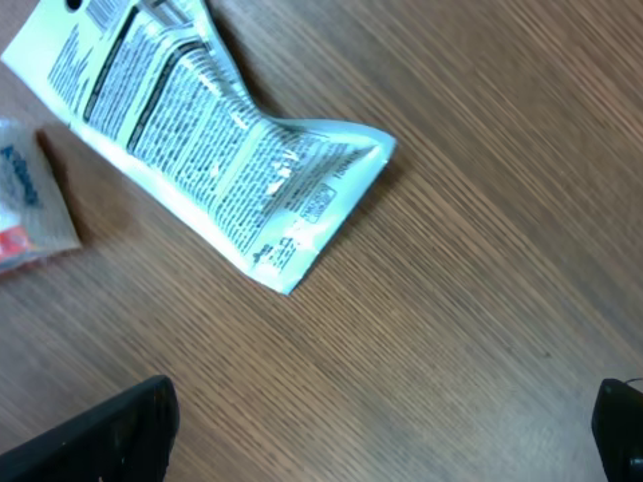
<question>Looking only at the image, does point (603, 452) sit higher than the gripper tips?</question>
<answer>no</answer>
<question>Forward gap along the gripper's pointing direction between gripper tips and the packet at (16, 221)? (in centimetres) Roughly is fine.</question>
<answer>about 7 centimetres</answer>
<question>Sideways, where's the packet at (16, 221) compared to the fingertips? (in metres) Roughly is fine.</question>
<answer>0.13 metres to the left</answer>
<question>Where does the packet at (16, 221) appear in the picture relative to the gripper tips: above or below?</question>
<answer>above</answer>
